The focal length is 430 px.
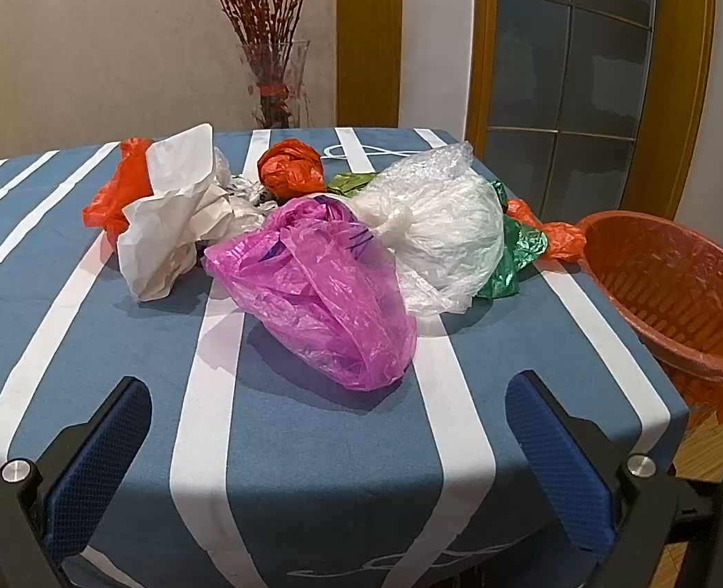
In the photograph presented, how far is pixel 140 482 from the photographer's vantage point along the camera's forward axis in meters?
0.17

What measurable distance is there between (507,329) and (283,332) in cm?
15.4

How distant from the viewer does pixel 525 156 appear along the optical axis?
1.51m

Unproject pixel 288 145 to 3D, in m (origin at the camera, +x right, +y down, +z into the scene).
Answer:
(-0.071, -0.144, 0.396)

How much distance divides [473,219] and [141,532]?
1.002ft

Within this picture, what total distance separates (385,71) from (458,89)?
0.21m

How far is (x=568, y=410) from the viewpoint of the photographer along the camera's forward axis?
22.4 centimetres

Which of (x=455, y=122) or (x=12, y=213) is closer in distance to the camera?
(x=12, y=213)

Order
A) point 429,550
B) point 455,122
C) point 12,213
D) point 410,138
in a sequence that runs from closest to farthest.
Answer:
point 429,550 → point 12,213 → point 410,138 → point 455,122

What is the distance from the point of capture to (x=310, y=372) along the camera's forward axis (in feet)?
0.80

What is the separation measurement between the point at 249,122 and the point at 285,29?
1.344 ft

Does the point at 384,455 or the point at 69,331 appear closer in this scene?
the point at 384,455

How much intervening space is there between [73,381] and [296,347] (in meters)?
0.14

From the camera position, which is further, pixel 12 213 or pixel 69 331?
pixel 12 213

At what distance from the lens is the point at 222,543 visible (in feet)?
0.66

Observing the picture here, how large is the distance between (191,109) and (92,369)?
3.113 feet

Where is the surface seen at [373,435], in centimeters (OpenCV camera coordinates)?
(0.7, 7.3, 21.2)

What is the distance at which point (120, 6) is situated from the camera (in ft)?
2.49

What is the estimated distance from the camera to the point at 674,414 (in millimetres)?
215

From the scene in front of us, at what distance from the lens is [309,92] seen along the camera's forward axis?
99.0cm

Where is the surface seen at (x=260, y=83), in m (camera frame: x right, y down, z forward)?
(-0.177, -0.372, 0.678)

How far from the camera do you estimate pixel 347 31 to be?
0.89 meters

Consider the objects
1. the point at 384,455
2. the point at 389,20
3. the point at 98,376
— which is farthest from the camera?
the point at 389,20
